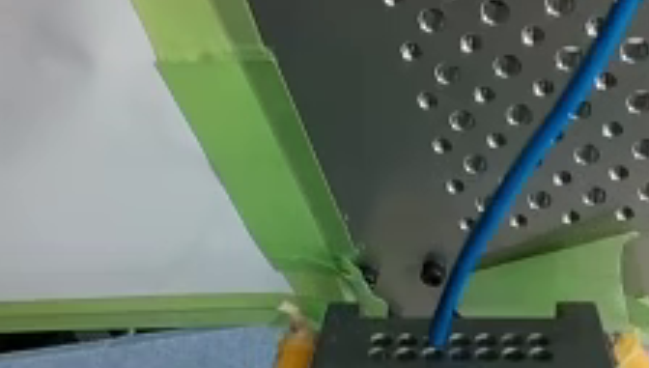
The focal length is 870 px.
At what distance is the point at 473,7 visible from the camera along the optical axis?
27.1cm

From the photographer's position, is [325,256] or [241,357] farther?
[241,357]

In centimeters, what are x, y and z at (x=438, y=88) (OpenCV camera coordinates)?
(3.9, -3.3, 29.7)

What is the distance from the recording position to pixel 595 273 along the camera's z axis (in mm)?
323

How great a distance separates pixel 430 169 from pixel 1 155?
0.181 m

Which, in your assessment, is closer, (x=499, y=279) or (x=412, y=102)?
(x=412, y=102)

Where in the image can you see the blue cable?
(551, 131)

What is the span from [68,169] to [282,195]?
0.092 m

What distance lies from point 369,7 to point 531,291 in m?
0.134

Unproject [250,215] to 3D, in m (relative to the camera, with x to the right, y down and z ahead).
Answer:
(-0.030, 0.013, 0.368)

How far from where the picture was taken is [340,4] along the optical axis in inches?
11.21

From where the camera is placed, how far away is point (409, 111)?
1.006 feet

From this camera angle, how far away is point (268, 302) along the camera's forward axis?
1.353 ft

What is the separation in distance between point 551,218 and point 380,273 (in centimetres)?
8.2

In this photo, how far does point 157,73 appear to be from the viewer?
32.6 centimetres

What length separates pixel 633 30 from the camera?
26.3 cm

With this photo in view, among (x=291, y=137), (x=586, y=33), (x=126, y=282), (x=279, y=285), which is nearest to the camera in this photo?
(x=586, y=33)

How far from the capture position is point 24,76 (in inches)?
13.70
